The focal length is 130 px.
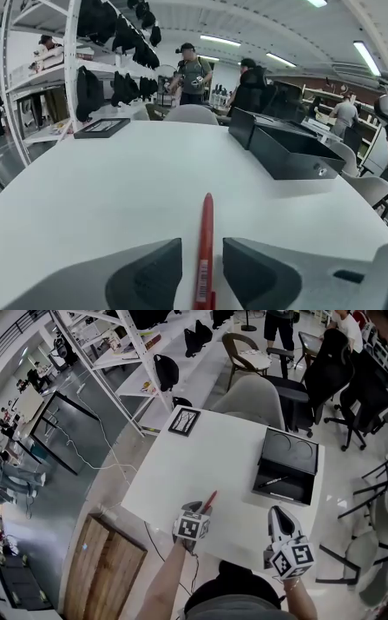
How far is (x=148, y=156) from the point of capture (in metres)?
0.23

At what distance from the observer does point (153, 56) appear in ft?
5.17

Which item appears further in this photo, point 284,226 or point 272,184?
point 272,184

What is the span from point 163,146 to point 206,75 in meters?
2.05

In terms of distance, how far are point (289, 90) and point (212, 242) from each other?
1.44m

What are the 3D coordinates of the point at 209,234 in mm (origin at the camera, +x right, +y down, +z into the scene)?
(13, 69, 100)

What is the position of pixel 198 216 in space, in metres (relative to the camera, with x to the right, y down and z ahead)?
(0.005, 0.065, 0.128)

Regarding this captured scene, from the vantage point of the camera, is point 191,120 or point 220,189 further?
point 191,120

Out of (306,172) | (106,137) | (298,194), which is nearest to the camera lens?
(298,194)

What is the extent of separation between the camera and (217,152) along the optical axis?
27.6 cm

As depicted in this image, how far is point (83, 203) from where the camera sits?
125 millimetres

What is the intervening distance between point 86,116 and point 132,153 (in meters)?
0.53

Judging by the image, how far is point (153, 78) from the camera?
1882 mm

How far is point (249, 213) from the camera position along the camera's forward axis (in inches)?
5.36

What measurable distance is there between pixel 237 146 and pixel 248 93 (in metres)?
0.93

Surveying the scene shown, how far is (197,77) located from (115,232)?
2.20 m

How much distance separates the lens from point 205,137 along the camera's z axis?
1.167 ft

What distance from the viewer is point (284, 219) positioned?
128mm

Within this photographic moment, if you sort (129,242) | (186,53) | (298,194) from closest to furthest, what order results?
(129,242) → (298,194) → (186,53)

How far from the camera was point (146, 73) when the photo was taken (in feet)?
5.15

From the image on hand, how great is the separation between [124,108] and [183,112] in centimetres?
68.5

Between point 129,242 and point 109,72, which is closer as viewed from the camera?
point 129,242

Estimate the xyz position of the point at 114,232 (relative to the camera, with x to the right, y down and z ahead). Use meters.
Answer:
(-0.078, 0.071, 0.101)
